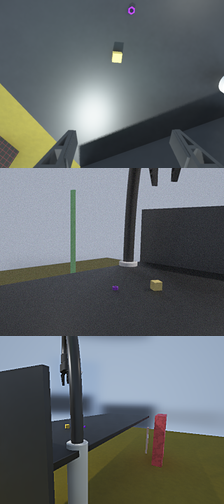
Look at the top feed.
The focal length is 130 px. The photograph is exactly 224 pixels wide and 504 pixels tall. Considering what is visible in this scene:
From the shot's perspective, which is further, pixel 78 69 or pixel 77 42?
pixel 78 69

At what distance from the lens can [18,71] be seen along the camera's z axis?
0.41 metres

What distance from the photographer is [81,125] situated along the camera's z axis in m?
0.52

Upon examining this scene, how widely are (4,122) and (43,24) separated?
66.01 inches

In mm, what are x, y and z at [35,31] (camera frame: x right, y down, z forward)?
(-208, -145, 367)

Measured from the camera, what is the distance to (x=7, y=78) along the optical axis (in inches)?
16.63

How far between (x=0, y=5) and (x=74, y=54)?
0.692 ft

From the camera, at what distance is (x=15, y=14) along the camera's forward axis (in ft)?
1.14

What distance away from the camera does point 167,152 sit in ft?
1.70

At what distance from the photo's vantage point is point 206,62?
426mm

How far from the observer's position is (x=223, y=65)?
433mm

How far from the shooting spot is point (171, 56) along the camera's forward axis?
0.41 metres

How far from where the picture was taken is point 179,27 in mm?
378

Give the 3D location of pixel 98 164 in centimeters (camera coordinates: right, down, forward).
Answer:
(-6.1, 37.0, 61.0)

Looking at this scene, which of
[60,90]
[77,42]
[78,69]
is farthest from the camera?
[60,90]

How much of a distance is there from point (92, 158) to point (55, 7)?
1.969 ft

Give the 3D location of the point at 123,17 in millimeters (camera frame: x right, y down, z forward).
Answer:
(31, -180, 361)

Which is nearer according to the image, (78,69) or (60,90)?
(78,69)

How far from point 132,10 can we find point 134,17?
0.02m

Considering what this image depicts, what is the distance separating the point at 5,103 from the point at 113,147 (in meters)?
1.42

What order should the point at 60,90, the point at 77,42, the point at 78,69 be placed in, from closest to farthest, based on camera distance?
the point at 77,42 < the point at 78,69 < the point at 60,90

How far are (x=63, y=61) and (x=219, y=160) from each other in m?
0.58
